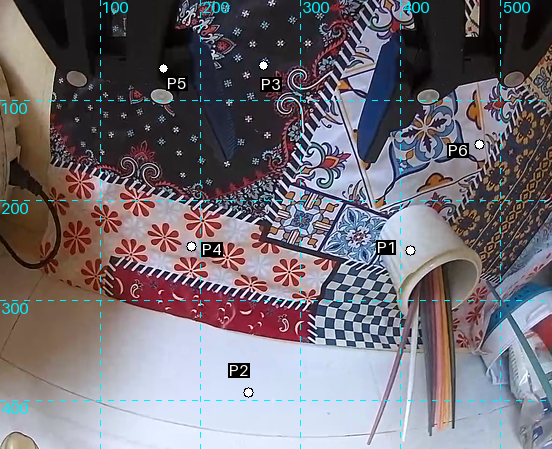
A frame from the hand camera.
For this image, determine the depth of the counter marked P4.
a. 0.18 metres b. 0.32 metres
b

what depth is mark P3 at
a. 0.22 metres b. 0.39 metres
a

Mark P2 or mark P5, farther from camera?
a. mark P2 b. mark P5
a

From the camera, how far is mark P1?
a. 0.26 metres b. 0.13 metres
a

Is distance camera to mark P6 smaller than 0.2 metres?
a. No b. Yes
a

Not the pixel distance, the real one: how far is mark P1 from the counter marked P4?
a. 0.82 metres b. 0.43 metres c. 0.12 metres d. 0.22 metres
d

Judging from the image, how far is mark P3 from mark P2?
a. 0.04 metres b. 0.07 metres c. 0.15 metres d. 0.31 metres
d

